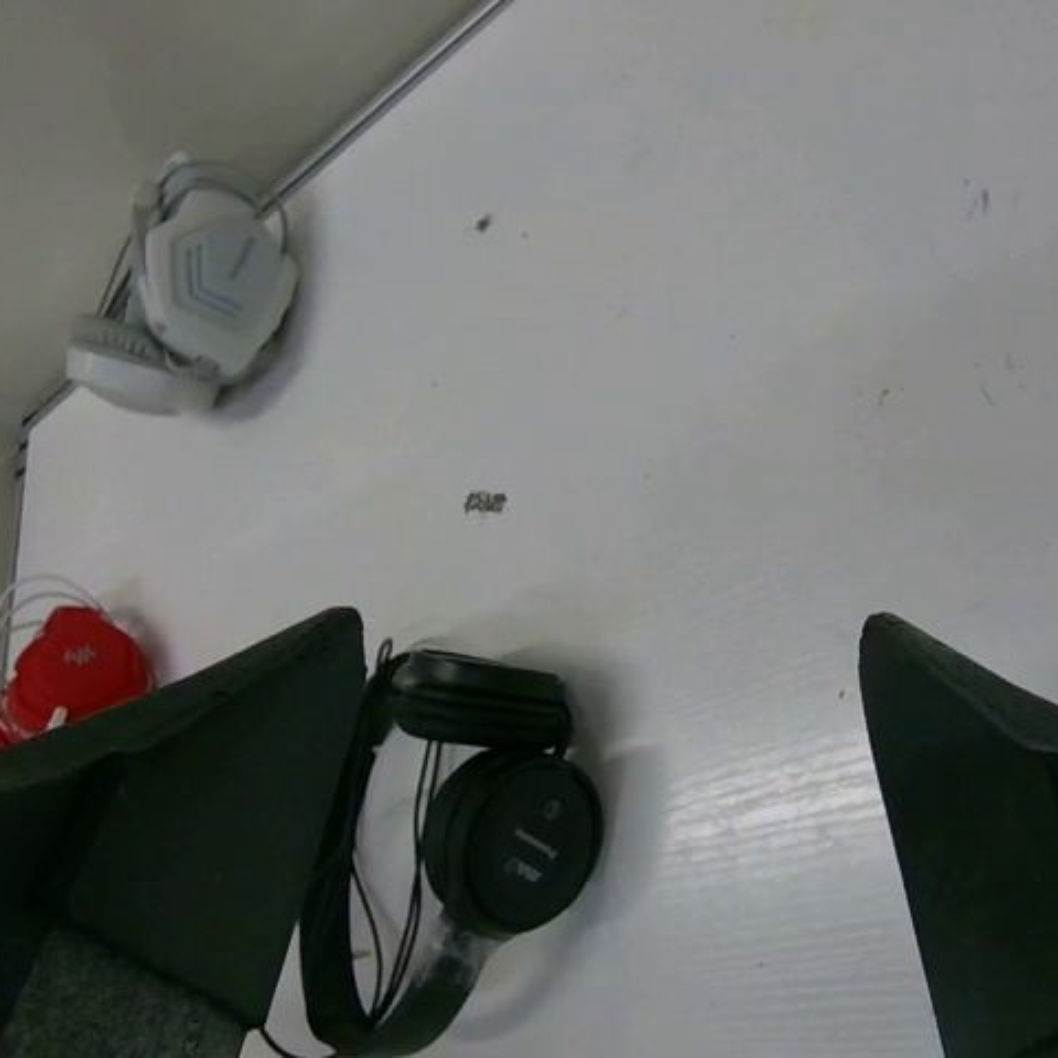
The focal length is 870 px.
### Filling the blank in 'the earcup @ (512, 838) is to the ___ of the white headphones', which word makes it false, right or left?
Left

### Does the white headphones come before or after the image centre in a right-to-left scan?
After

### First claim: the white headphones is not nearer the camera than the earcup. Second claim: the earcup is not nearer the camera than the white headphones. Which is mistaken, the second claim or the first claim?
The second claim

